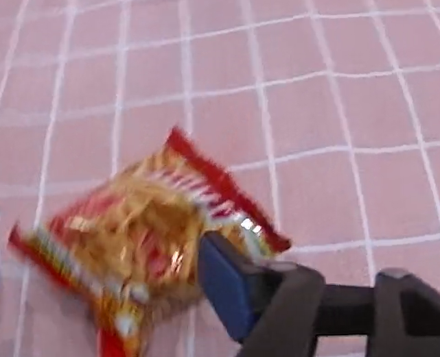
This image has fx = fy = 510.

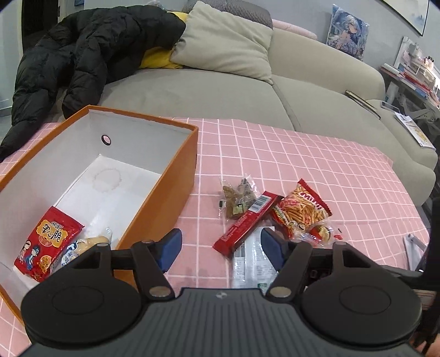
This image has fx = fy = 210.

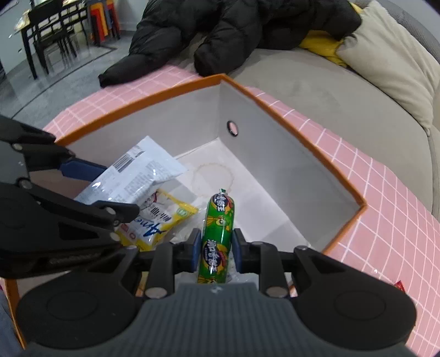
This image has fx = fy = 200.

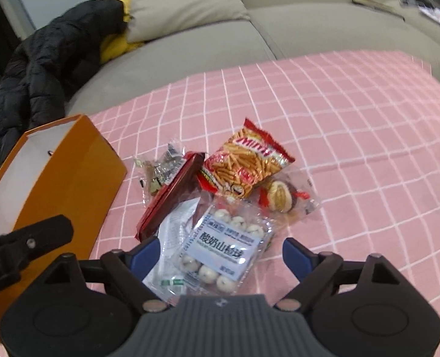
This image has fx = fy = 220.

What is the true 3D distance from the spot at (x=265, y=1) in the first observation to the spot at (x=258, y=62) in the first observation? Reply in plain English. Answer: I get 49 mm.
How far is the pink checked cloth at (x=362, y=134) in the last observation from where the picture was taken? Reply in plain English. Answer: It's about 246 mm away.
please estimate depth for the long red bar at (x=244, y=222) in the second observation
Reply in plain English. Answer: I'd say 267 mm.
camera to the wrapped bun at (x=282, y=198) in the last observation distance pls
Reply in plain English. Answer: It's roughly 206 mm from the lens.
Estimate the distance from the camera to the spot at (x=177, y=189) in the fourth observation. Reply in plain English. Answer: Estimated at 242 mm.
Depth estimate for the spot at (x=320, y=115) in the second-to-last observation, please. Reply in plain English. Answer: Close to 362 mm.
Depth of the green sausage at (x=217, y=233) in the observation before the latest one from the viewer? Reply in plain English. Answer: Approximately 130 mm.
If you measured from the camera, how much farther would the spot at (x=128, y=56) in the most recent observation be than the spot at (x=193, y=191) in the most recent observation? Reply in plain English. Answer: Roughly 392 mm.
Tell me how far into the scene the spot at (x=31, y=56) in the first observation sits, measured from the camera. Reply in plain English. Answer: I'd estimate 285 mm.
